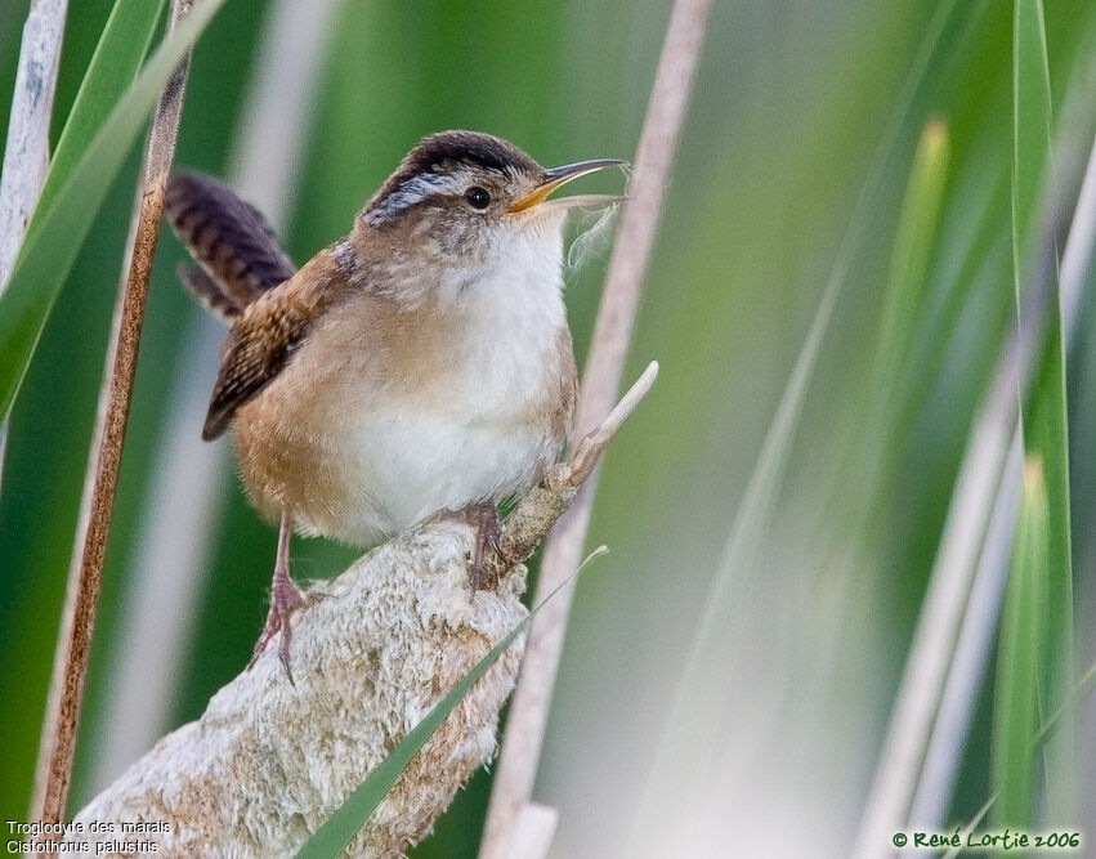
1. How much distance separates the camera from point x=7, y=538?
approx. 26.9 cm
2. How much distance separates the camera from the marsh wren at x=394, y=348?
approx. 26.6 cm
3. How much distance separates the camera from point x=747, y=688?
approx. 23.8 cm
